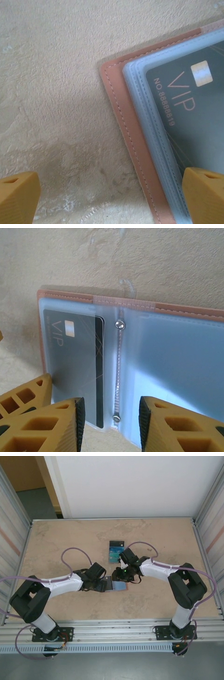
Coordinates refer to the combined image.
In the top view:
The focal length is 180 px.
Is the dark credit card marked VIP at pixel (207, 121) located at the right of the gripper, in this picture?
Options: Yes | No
Yes
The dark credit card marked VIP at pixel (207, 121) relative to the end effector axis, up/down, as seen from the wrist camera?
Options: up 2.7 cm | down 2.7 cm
up 2.7 cm
